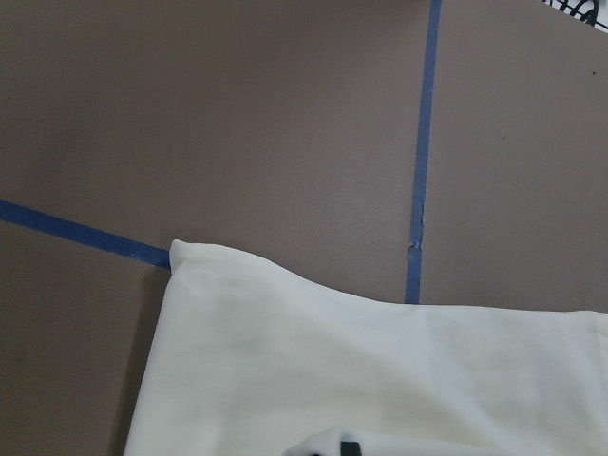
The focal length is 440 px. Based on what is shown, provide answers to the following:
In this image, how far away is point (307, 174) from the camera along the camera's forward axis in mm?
294

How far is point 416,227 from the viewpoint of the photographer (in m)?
0.305

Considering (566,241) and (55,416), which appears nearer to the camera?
(55,416)

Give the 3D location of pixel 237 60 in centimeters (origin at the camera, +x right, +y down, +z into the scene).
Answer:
(-4.8, -12.1, 31.4)

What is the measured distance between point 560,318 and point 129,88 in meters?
0.328

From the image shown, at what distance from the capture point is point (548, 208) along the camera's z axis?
354 mm

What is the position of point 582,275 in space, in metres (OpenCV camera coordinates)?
(0.213, 0.035, 0.336)

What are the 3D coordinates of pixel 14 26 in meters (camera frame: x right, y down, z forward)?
(-0.180, -0.127, 0.272)

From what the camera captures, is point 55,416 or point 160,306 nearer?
point 55,416

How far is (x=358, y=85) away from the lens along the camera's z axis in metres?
0.341

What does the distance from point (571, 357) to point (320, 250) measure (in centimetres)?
18.7

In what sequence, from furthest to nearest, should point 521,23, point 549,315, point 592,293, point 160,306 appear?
1. point 521,23
2. point 592,293
3. point 549,315
4. point 160,306

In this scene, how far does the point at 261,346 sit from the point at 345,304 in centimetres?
5.5

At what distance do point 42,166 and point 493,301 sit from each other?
29.2 centimetres

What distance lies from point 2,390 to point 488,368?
0.860 feet

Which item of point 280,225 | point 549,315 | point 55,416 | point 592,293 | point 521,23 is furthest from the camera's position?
point 521,23

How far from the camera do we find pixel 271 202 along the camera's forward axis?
278mm

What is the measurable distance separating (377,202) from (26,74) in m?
0.232

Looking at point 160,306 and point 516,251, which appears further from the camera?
point 516,251

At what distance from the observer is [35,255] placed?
8.88 inches

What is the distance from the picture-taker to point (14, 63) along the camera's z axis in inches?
10.34

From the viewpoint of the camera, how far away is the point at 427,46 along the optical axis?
0.386 metres

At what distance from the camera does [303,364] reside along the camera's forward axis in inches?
9.27
